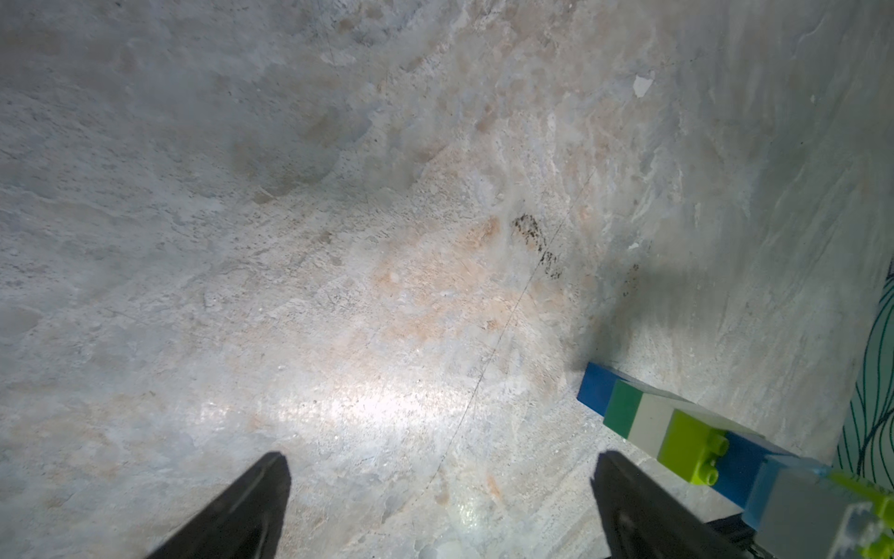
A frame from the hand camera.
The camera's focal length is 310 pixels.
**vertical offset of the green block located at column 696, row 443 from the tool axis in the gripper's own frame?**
2.4 in down

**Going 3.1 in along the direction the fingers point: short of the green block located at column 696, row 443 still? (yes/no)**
No

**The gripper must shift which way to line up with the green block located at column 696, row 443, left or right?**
Right

